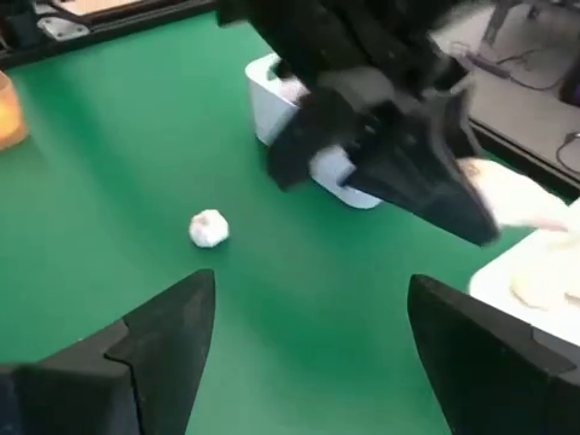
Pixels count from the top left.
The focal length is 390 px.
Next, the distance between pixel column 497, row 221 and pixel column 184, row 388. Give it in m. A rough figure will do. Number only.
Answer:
0.17
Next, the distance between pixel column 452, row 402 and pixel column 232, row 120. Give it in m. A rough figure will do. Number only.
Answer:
0.45
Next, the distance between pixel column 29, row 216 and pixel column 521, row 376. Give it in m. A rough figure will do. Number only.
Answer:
0.42
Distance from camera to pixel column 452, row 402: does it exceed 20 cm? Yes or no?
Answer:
No
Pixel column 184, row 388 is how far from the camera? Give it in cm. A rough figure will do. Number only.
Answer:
8
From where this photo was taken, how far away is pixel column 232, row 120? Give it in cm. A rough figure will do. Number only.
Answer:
49
